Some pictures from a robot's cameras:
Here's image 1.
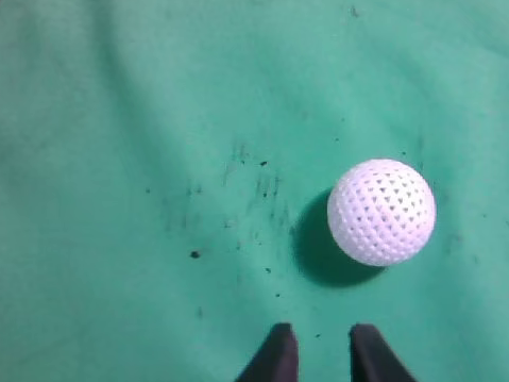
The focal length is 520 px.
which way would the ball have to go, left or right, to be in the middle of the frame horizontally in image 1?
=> left
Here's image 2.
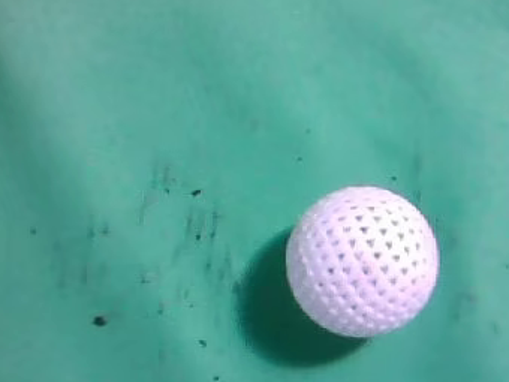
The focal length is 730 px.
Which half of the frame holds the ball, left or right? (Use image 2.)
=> right
